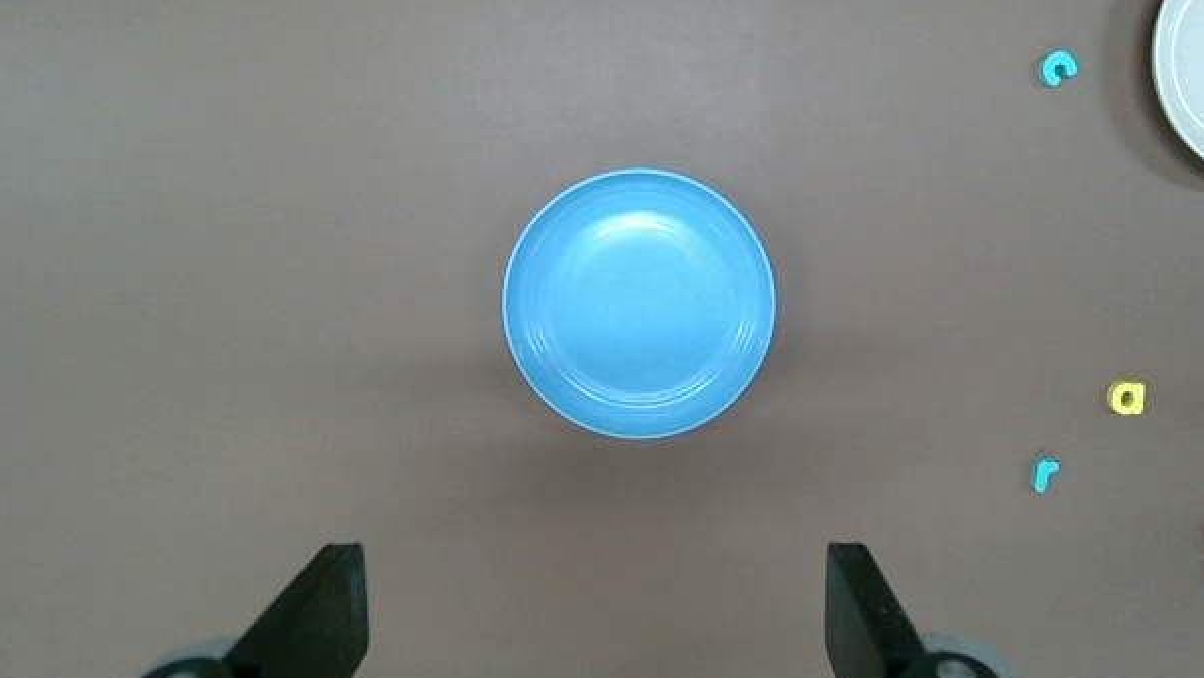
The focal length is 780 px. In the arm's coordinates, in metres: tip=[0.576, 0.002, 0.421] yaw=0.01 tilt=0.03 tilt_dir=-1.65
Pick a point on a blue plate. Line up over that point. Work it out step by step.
Blue plate: at (638, 295)
Spot straight below the gripper: (636, 280)
Error right in the picture ≈ 0.002 m
Error up in the picture ≈ -0.011 m
Picture right, in the arm's axes = (cos(yaw), sin(yaw)) = (cos(0.01), sin(0.01)) = (1.000, 0.010)
Picture up, in the arm's axes = (-sin(yaw), cos(yaw)) = (-0.010, 1.000)
Move = error right × picture right + error up × picture up = 0.002 × (1.000, 0.010) + (-0.011) × (-0.010, 1.000) = (0.002, -0.011) m
Goal = tip + move = (0.576, 0.002) + (0.002, -0.011) = (0.578, -0.009) m
Distance to move = √(0.002² + (-0.011)²) = 0.011 m
Lined up before the move (within 0.02 m)? 0.011 < 0.02, so yes
